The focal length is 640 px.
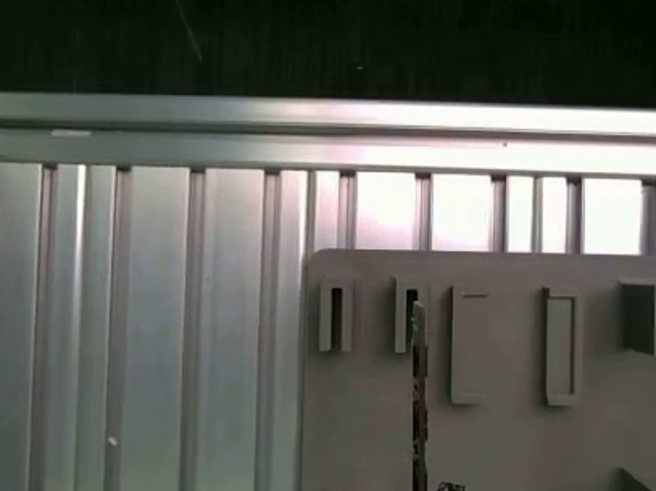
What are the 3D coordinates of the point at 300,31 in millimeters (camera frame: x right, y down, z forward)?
(-46, -366, 1105)

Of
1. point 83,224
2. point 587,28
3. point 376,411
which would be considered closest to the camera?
point 376,411

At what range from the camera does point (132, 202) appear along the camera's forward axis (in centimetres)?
34.3

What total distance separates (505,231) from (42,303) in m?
0.245

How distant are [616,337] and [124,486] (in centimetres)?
26.5

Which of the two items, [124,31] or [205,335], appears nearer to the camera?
[205,335]

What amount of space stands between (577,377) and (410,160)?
13.8cm

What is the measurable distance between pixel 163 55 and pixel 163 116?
0.846 metres

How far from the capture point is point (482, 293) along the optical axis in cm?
30.8

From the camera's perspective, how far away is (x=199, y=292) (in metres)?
0.338

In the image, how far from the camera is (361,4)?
1.100 meters

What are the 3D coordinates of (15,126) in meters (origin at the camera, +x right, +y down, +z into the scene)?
(-0.165, -0.063, 0.352)

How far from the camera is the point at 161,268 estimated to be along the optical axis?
34.0 cm

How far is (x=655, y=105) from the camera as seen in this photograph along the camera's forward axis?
1.048m

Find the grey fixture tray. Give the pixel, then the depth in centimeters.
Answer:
(506, 429), 31.6 centimeters

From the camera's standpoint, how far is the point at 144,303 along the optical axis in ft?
1.114

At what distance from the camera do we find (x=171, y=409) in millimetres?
336

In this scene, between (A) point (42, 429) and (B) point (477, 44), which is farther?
(B) point (477, 44)
